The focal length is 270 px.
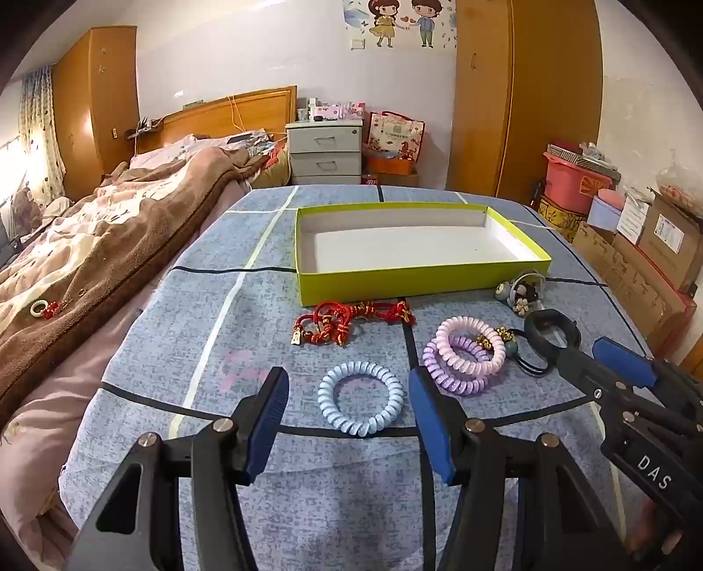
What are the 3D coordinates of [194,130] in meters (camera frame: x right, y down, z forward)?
(-1.106, -1.249, 1.436)

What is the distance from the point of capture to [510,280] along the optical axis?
241 millimetres

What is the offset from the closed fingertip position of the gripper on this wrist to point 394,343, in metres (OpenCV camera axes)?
(0.036, -0.004, 0.069)

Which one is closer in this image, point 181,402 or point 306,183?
point 181,402

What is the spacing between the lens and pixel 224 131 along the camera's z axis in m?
1.45

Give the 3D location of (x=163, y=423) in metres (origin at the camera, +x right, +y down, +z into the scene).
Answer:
(-0.123, 0.081, 0.137)

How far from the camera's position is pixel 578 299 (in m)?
0.24

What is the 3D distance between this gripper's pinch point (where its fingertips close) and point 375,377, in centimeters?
5.3

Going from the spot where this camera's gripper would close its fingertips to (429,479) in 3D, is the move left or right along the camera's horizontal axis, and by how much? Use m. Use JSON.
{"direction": "right", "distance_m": 0.045}

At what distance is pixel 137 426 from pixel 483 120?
151.0 cm

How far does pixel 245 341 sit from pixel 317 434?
94mm

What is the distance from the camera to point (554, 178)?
2.617ft

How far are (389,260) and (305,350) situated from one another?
0.459 feet

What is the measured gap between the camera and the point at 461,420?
79mm

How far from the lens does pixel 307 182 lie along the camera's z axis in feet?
4.51

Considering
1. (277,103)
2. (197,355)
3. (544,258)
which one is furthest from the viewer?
(277,103)

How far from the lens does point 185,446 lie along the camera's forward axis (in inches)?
2.60

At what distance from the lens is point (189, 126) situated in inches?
55.72

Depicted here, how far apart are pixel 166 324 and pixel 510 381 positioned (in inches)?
11.48

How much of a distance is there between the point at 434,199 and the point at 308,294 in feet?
1.08

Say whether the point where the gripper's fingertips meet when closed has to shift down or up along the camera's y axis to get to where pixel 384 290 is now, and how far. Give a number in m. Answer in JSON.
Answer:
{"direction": "up", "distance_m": 0.045}

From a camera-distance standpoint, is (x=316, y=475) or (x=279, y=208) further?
(x=279, y=208)

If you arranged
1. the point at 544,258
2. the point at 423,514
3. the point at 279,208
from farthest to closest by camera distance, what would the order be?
the point at 279,208 → the point at 544,258 → the point at 423,514

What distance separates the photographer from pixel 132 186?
3.108 feet

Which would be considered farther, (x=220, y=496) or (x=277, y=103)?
(x=277, y=103)

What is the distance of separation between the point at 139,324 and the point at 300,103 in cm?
183.2

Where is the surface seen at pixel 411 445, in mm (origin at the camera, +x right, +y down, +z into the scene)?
(37, 82, 136)
